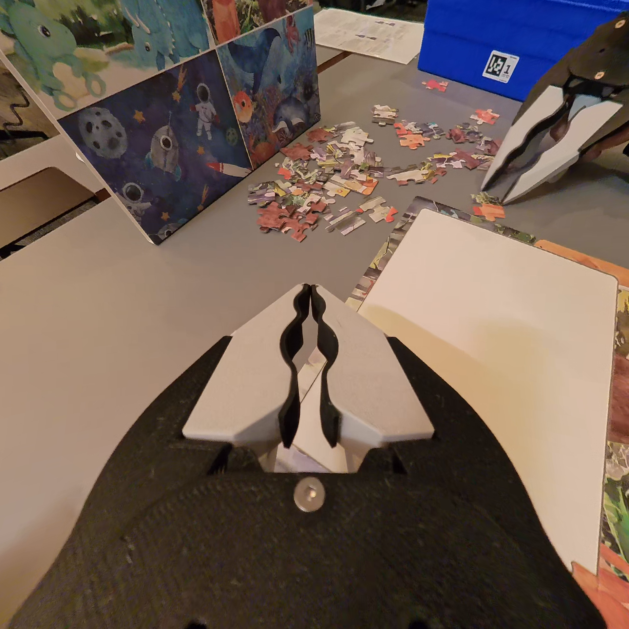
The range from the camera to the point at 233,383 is 78 millimeters.
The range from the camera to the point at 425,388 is 77 millimeters.
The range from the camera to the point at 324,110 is 400 millimeters.
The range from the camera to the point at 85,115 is 186 millimeters.
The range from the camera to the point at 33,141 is 1566 millimeters.
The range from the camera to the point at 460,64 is 425 millimeters.
